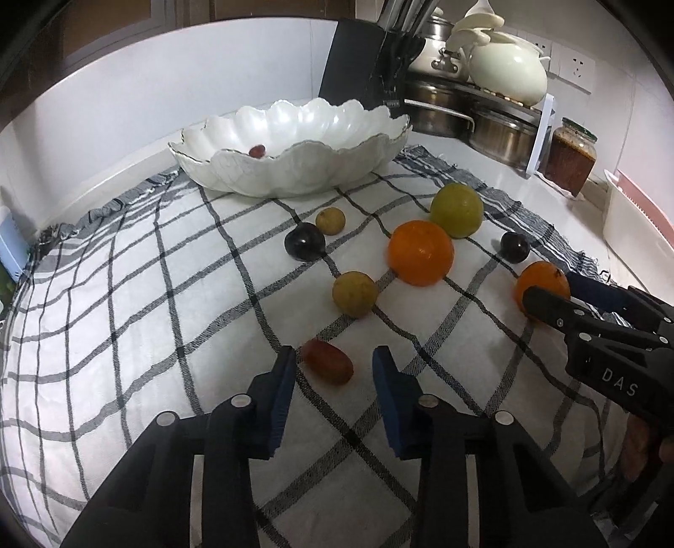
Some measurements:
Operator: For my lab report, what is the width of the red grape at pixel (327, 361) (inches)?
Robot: The red grape at pixel (327, 361): about 0.7 inches.
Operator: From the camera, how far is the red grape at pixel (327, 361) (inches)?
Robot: Its depth is about 4.8 inches.
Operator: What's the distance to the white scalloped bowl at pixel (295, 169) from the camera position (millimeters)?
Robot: Depth: 187 millimeters.
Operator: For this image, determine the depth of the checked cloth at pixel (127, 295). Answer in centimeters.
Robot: Maybe 16.4 centimeters.
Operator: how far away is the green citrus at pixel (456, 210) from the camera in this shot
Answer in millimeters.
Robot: Somewhere near 185 millimeters.
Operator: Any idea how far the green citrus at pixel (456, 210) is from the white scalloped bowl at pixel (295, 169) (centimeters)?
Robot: Close to 13.2 centimeters.
